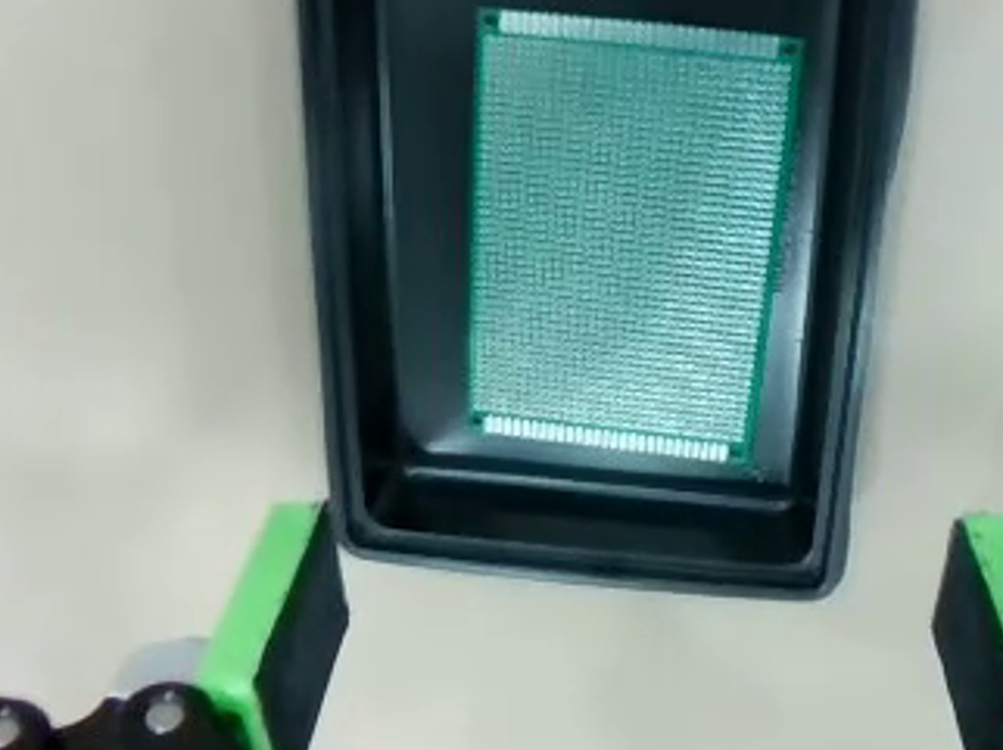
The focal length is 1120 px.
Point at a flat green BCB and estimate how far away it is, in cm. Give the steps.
Position in the image: (640, 234)
Edge pixels: (473, 228), (780, 249)
Span in the image = √((780 − 473)² + (249 − 228)²) = 308 px
Actual span ≈ 8.0 cm
Depth = focal length × actual span / span in the image = 1120 × 8.0 / 308 = 29.1 cm
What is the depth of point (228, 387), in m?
0.320
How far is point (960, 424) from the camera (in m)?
0.298
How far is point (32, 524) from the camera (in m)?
0.352
